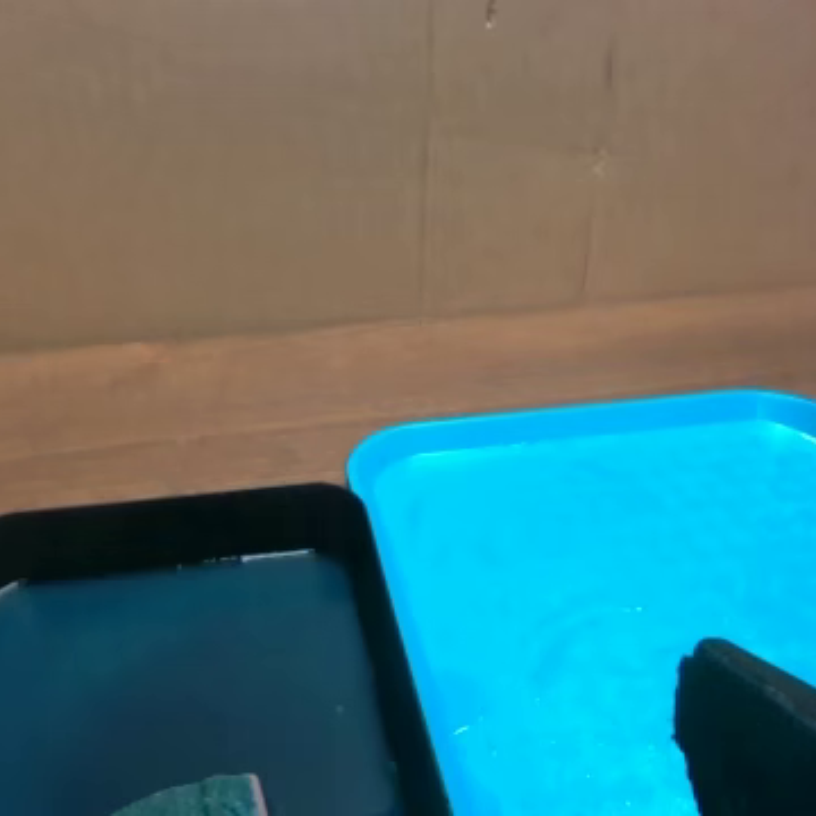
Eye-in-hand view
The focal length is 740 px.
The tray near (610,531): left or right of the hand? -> Right
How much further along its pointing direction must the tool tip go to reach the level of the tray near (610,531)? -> Approximately 24 cm
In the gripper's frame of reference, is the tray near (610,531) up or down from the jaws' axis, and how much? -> 15 cm down
